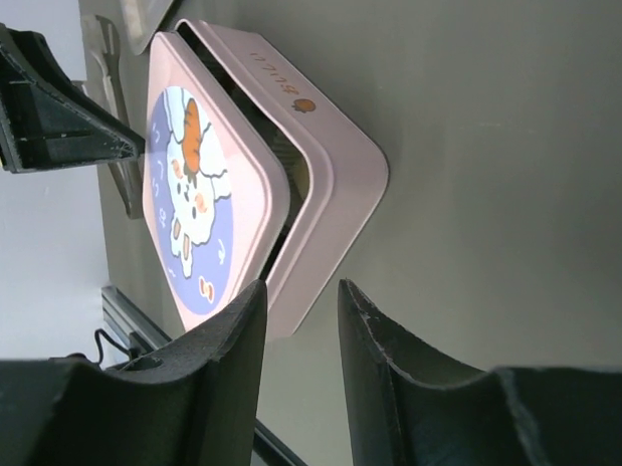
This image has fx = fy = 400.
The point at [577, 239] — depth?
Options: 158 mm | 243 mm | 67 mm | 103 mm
158 mm
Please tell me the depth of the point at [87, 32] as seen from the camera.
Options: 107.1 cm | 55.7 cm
55.7 cm
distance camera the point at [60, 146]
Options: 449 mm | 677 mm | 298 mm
298 mm
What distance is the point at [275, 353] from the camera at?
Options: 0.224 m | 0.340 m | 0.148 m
0.340 m
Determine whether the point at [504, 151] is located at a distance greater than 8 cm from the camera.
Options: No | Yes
Yes
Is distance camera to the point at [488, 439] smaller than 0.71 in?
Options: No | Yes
No
